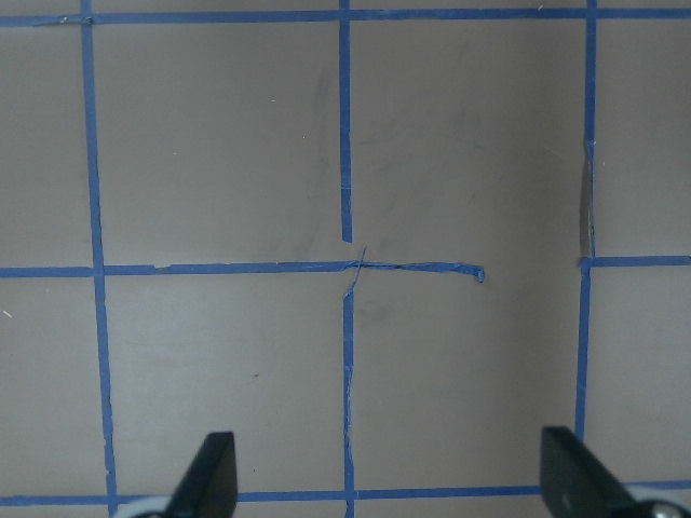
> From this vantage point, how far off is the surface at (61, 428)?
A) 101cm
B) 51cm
B)
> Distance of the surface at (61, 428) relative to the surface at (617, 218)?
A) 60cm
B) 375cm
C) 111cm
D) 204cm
A)
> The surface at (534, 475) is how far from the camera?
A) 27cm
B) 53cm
B)
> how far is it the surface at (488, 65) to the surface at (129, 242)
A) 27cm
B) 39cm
B)
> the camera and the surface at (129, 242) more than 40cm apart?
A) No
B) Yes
B)
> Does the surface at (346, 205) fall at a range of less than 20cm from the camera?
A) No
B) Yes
A)
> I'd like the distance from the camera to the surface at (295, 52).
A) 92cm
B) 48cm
B)
